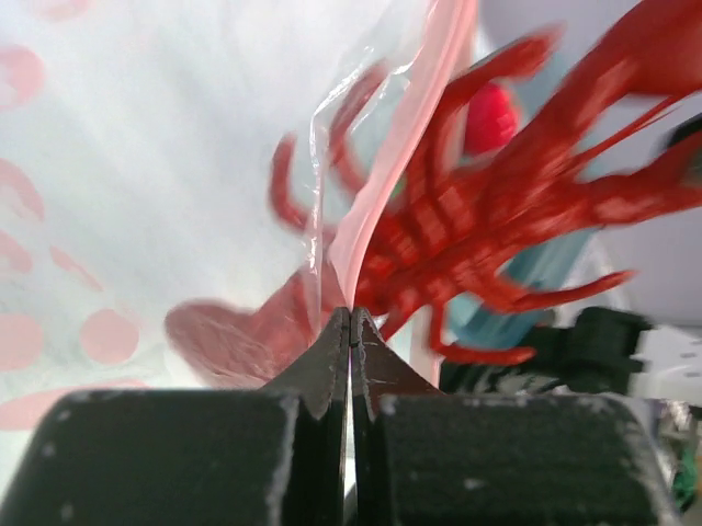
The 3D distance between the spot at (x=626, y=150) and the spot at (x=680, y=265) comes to 22 cm.
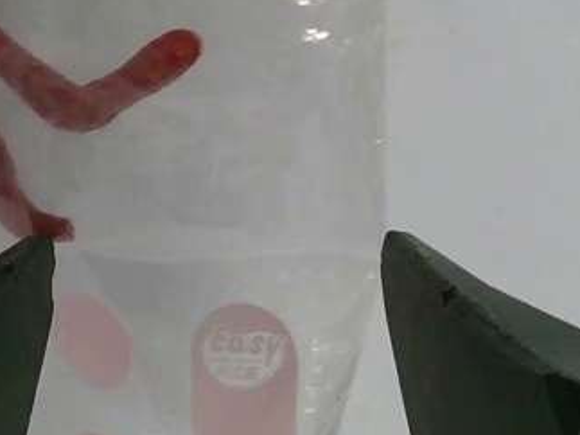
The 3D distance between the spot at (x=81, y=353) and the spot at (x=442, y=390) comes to 17 cm.
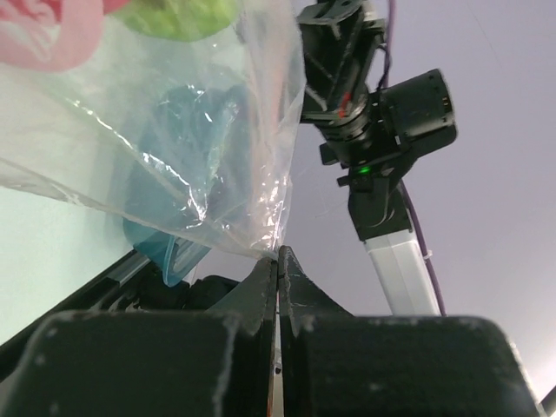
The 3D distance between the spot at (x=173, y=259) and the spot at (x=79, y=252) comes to 9 cm.
